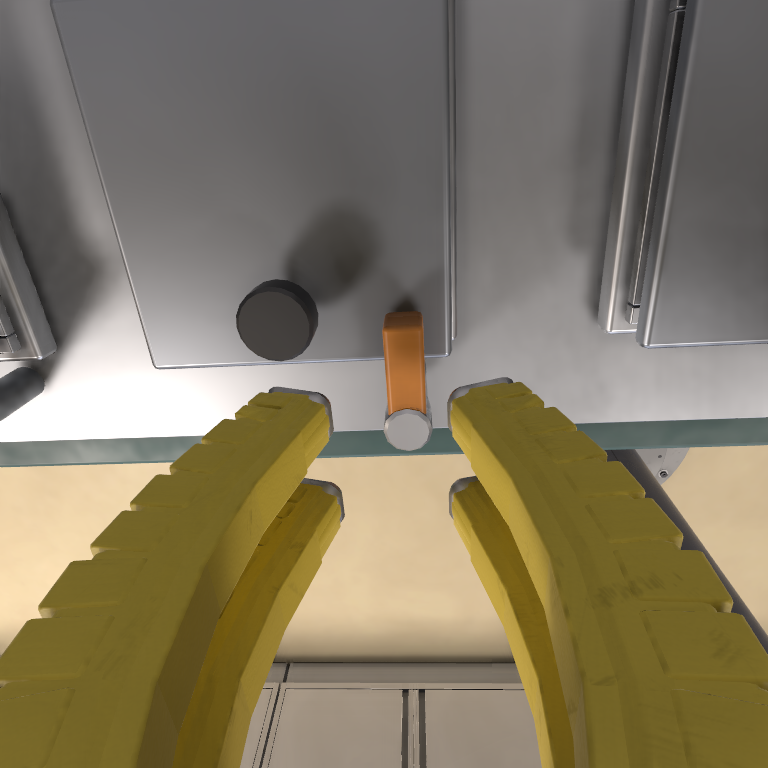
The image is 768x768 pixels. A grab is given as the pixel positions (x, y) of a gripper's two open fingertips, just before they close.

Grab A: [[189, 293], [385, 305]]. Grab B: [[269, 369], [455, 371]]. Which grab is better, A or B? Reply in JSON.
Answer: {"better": "A", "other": "slips"}

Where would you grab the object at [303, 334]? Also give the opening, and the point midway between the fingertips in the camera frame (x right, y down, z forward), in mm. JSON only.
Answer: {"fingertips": [[230, 267], [340, 347]], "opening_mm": 48, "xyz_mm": [-35, -27, 184]}

